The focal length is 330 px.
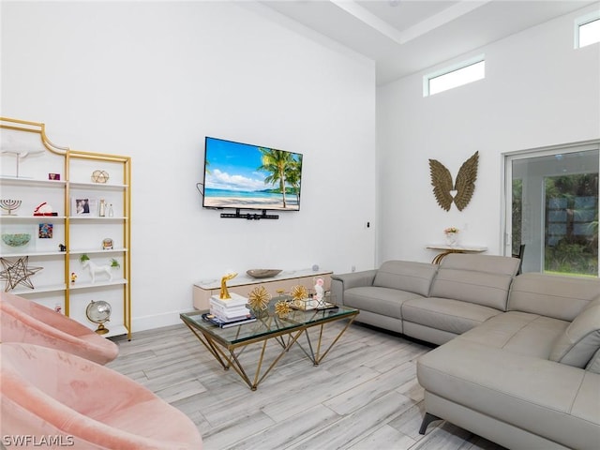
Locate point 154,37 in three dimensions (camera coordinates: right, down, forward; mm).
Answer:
(-1608, -2074, 3656)

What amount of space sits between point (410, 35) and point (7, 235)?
5.85 meters

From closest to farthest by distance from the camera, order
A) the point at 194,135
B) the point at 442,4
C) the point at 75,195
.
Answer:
the point at 75,195 < the point at 194,135 < the point at 442,4

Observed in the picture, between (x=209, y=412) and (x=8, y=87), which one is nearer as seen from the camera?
(x=209, y=412)

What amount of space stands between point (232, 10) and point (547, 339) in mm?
4774

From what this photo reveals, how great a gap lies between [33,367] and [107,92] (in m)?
3.05

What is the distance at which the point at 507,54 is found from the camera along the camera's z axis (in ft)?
16.7

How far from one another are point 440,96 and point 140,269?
18.3 ft

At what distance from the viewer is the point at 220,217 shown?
4199 mm

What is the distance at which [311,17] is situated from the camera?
4.79 m

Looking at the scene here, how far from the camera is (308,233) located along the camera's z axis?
5121 millimetres

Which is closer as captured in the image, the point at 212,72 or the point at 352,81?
the point at 212,72

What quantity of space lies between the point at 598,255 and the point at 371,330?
127 inches

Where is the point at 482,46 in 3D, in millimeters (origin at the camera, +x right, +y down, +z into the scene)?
(2974, -2913, 5406)

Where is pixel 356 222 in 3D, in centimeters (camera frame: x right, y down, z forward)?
(99, -4, 577)

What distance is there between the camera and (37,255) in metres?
2.90

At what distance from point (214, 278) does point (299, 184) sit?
180cm

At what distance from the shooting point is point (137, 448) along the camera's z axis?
96 cm

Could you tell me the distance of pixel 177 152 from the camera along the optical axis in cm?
384

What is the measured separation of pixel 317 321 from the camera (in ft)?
8.43

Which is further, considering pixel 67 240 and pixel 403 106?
pixel 403 106

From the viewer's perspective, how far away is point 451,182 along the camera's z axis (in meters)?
5.75

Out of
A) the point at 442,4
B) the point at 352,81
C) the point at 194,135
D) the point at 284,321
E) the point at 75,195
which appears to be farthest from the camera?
the point at 352,81
